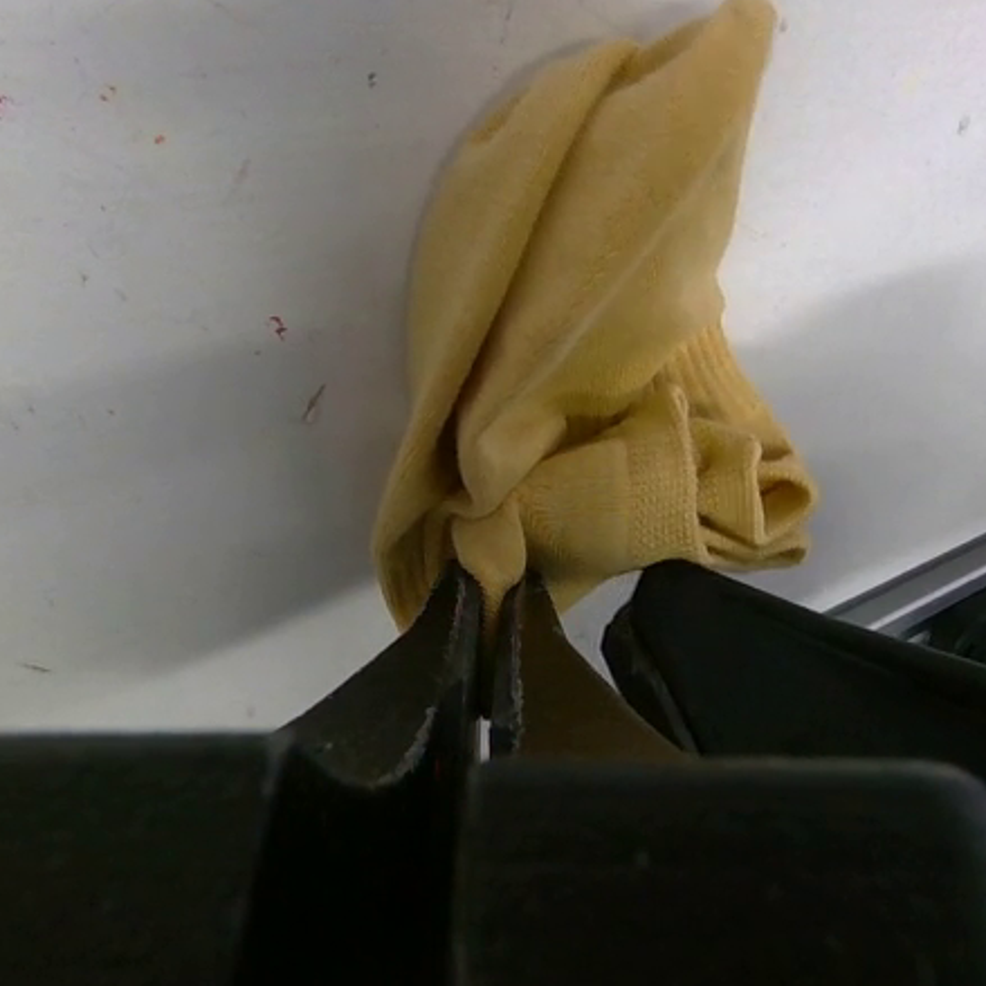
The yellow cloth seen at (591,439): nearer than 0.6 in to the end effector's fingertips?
No

